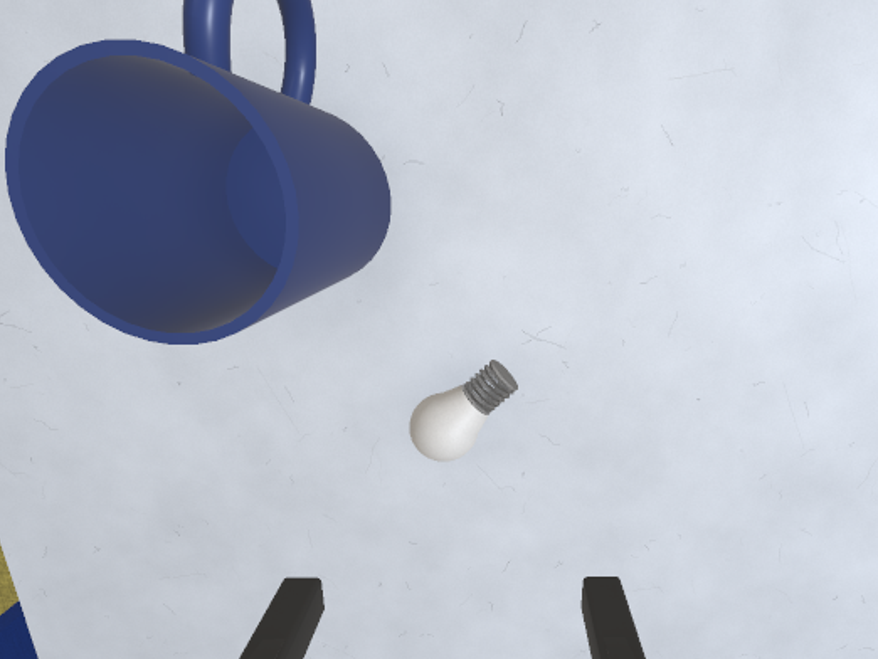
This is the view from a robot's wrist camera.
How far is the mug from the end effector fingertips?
Right now, the mug is 16.7cm from the gripper tips.
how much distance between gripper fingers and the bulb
Straight-line range from the fingertips to the bulb: 10.0cm.
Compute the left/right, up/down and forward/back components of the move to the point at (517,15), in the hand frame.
Relative to the gripper's fingertips, the point at (517,15) is positioned 1.9cm right, 15.2cm up and 12.2cm forward.
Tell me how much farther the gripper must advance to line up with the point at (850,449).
The gripper's remaining advance to be level with the point at (850,449) is 11.9cm.
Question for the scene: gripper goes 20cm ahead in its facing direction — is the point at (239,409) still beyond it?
No
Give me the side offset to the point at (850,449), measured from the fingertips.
The lateral offset of the point at (850,449) from the gripper fingertips is 17.2cm right.
